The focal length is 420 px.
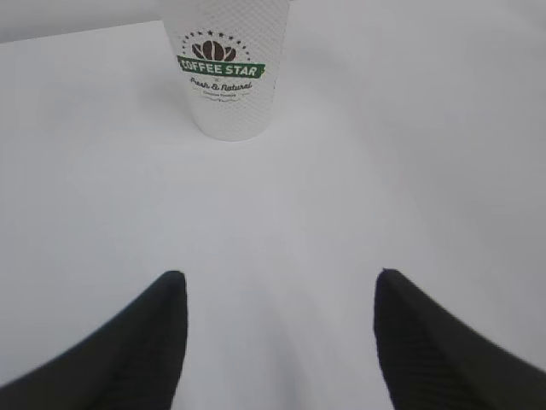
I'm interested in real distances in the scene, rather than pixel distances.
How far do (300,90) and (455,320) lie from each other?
28.7 centimetres

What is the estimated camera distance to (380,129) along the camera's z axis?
317 mm

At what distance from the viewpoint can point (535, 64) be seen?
1.277ft

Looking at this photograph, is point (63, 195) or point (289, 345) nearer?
point (289, 345)

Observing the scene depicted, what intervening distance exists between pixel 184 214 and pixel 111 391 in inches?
7.38

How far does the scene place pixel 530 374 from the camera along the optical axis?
70 mm

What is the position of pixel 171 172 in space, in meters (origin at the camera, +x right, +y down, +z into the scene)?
(-0.068, -0.013, 0.280)

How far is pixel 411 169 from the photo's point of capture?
28.6cm

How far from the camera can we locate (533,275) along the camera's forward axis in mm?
227

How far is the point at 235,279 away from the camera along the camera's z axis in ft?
0.730

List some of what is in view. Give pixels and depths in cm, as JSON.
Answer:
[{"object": "cup", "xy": [226, 77], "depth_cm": 26.3}]

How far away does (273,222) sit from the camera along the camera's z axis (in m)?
0.251

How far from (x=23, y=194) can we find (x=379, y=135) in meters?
0.242

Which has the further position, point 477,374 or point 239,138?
point 239,138

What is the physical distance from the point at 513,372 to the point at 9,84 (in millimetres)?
396

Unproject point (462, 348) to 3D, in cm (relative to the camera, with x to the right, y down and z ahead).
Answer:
(3.5, 2.9, 7.9)

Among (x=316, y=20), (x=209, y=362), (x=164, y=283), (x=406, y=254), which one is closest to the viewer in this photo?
(x=164, y=283)

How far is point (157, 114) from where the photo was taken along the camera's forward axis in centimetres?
32.4
